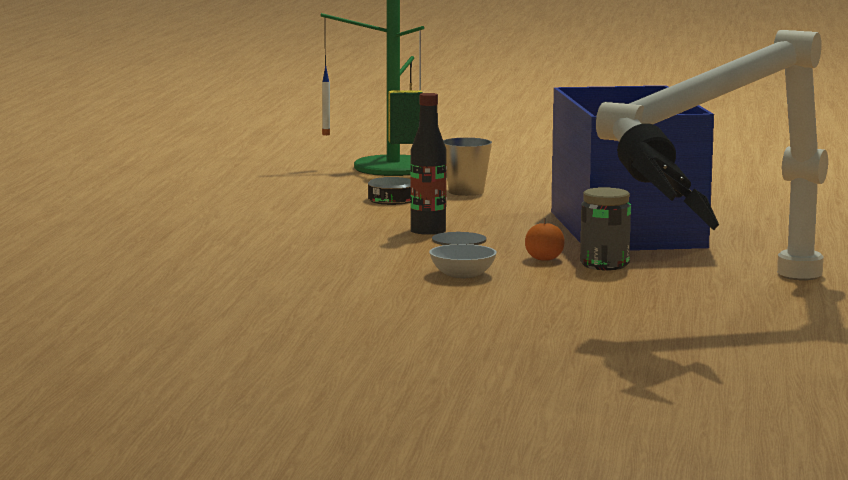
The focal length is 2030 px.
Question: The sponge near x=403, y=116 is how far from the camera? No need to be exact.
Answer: ~3.8 meters

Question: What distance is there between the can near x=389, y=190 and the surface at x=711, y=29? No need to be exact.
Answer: ~2.6 meters

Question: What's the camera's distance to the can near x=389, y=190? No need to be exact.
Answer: ~3.6 meters

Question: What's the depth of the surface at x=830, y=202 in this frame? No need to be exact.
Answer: ~3.6 meters

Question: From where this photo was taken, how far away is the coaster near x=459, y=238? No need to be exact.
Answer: ~3.3 meters

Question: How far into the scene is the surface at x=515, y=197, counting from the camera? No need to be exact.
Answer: ~3.7 meters

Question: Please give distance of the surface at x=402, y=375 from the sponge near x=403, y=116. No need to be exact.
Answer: ~1.3 meters

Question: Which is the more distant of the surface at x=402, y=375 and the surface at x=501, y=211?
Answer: the surface at x=501, y=211

